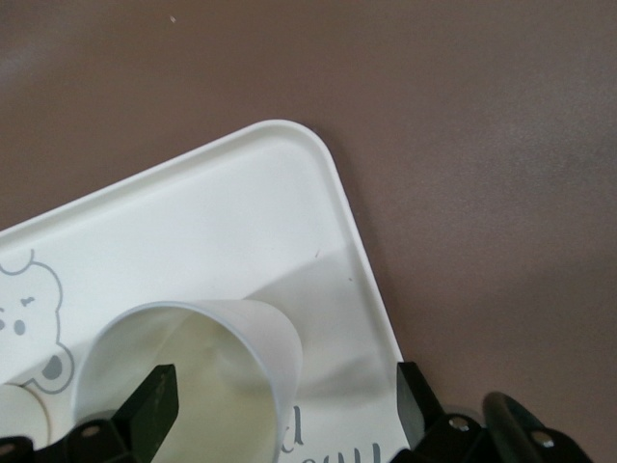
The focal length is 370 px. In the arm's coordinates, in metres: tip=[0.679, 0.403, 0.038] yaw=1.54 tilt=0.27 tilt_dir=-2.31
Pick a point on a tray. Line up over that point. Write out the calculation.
Tray: at (243, 217)
Spot straight below the gripper: (286, 368)
Gap right in the picture ≈ -0.034 m
Gap up in the picture ≈ 0.072 m
Picture right, in the arm's axes = (cos(yaw), sin(yaw)) = (cos(1.54), sin(1.54)) = (0.031, 1.000)
Picture up, in the arm's axes = (-sin(yaw), cos(yaw)) = (-1.000, 0.031)
Move = gap right * picture right + gap up * picture up = -0.034 * (0.031, 1.000) + 0.072 * (-1.000, 0.031) = (-0.073, -0.032) m
Target = tip + move = (0.679, 0.403) + (-0.073, -0.032) = (0.606, 0.371) m
Length of the move = sqrt((-0.073)^2 + (-0.032)^2) = 0.080 m
Lined up before the move (within 0.02 m)? 0.080 >= 0.02, so no
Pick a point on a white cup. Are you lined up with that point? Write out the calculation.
White cup: at (234, 351)
Spot straight below the gripper: (286, 368)
Gap right in the picture ≈ -0.039 m
Gap up in the picture ≈ -0.002 m
Picture right, in the arm's axes = (cos(yaw), sin(yaw)) = (cos(1.54), sin(1.54)) = (0.031, 1.000)
Picture up, in the arm's axes = (-sin(yaw), cos(yaw)) = (-1.000, 0.031)
Move = gap right * picture right + gap up * picture up = -0.039 * (0.031, 1.000) + (-0.002) * (-1.000, 0.031) = (0.001, -0.039) m
Target = tip + move = (0.679, 0.403) + (0.001, -0.039) = (0.680, 0.364) m
Length of the move = sqrt(0.001^2 + (-0.039)^2) = 0.039 m
Lined up (within 0.02 m)? 0.039 >= 0.02, so no
